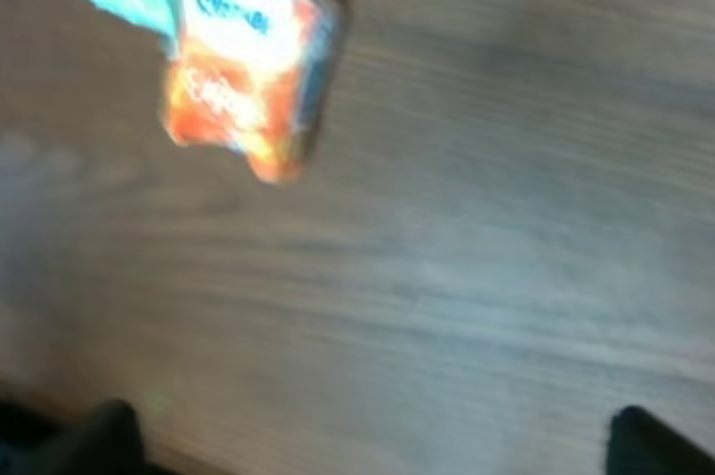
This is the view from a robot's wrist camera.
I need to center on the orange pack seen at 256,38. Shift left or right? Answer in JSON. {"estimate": "left"}
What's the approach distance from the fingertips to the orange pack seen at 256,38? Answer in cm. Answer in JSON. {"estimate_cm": 15.1}
